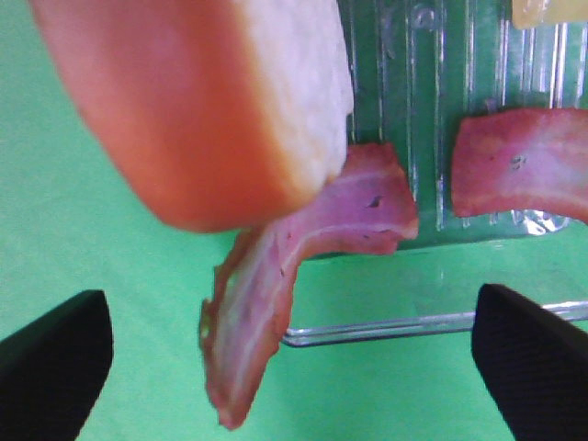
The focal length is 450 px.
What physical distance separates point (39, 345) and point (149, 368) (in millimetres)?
144

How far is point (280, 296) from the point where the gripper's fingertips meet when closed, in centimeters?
3.3

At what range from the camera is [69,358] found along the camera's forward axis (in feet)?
0.325

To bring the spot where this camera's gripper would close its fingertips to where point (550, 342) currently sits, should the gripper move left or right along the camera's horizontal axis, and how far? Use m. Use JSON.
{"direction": "right", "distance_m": 0.051}

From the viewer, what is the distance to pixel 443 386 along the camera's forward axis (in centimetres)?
22.6

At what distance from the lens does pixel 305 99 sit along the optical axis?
71mm

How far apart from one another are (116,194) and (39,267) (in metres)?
0.051

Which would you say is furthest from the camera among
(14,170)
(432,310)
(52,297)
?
(52,297)

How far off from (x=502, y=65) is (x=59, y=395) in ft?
0.575

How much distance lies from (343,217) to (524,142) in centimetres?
7.5

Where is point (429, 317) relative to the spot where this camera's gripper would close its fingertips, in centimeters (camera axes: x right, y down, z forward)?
(4.8, 0.9, 3.8)

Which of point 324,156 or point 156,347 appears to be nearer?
point 324,156

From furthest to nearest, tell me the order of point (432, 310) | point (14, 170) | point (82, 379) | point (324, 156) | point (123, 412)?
point (123, 412) → point (14, 170) → point (432, 310) → point (82, 379) → point (324, 156)

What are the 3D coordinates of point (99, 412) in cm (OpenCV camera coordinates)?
(-9.7, 10.6, 23.0)

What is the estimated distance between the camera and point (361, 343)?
0.713 ft

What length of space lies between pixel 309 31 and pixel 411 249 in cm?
14.4

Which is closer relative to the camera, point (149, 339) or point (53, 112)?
point (53, 112)

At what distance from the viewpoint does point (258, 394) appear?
0.746 ft

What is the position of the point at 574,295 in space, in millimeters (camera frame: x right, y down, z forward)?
(100, 34, 163)

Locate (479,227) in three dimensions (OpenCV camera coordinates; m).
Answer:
(0.080, 0.012, 0.195)

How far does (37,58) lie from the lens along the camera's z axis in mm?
172

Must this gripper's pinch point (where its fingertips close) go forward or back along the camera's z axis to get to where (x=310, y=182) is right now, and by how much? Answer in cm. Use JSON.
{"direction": "back", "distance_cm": 4.8}

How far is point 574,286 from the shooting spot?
0.167m

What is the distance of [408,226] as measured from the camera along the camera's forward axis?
19.3cm

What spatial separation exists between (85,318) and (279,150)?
0.234 ft

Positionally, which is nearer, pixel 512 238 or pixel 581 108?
pixel 581 108

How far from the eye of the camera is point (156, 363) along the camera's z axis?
0.723ft
